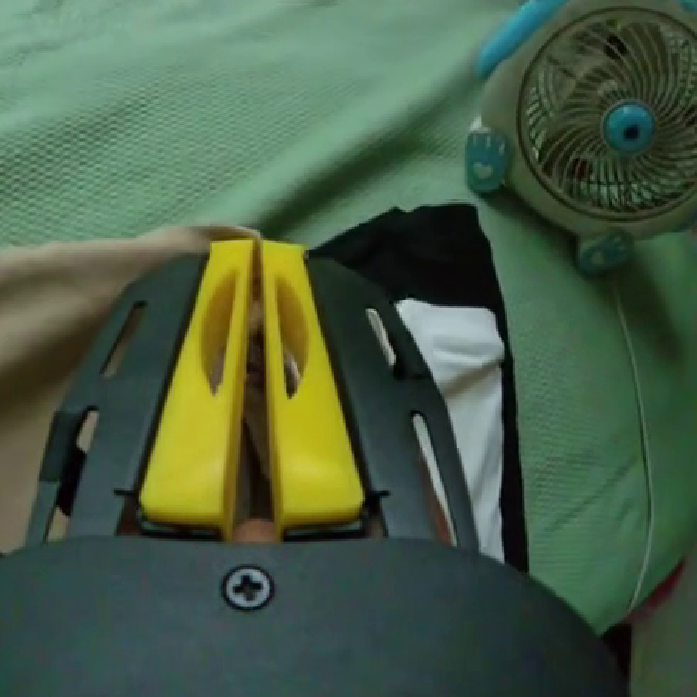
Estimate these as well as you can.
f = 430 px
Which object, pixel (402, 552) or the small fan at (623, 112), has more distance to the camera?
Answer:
The small fan at (623, 112)
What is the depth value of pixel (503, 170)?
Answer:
~0.424 m
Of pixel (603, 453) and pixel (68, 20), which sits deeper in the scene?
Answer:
Pixel (603, 453)
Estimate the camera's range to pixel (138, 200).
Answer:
~0.295 m
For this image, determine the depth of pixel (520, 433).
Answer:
~0.395 m
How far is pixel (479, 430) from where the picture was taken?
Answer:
~0.316 m
